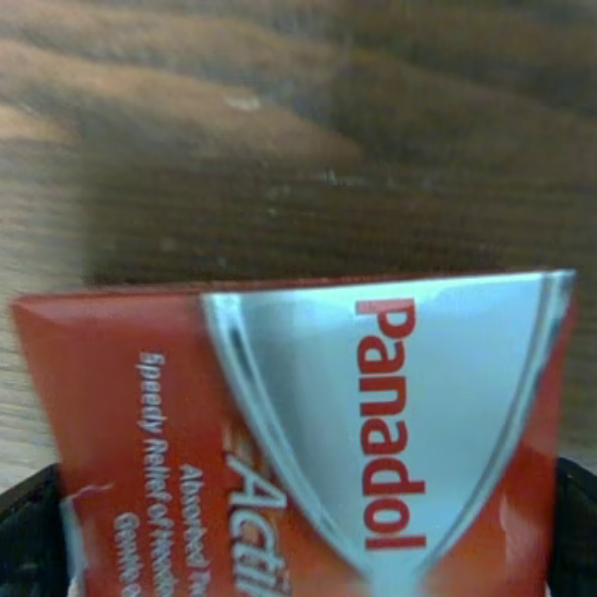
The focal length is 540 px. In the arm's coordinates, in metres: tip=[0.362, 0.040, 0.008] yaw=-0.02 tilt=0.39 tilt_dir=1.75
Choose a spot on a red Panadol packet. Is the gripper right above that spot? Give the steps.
Red Panadol packet: at (305, 423)
Spot straight below the gripper: (292, 489)
Offset right in the picture ≈ 0.004 m
Offset up in the picture ≈ 0.017 m
Picture right, in the arm's axes = (cos(yaw), sin(yaw)) = (cos(-0.02), sin(-0.02)) = (1.000, -0.020)
Picture up, in the arm's axes = (-sin(yaw), cos(yaw)) = (0.020, 1.000)
Move = offset right × picture right + offset up × picture up = 0.004 × (1.000, -0.020) + 0.017 × (0.020, 1.000) = (0.004, 0.017) m
New position = tip + move = (0.362, 0.040) + (0.004, 0.017) = (0.366, 0.057) m
Distance to move = √(0.004² + 0.017²) = 0.017 m
Lined up (within 0.02 m)? 0.017 < 0.02, so yes
